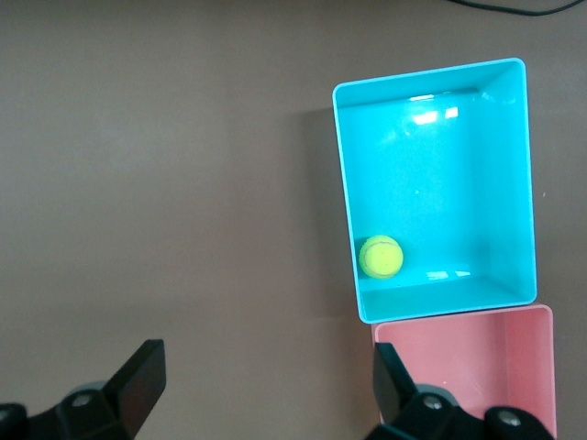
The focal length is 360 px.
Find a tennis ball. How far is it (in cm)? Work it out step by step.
Pixel: (380, 256)
Opposite edges: (361, 247), (400, 267)
Size in the image = sqrt((400 - 361)**2 + (267 - 247)**2) = 44 px
Actual size ~ 6.1 cm
Depth = focal length * actual size / size in the image = 360 * 6.1 / 44 = 49.9 cm
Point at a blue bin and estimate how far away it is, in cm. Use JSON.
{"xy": [435, 141], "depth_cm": 53.9}
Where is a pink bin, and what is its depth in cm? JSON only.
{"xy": [492, 357], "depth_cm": 58.3}
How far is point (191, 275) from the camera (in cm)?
58.2
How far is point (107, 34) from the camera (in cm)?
53.2
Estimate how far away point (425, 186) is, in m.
0.550
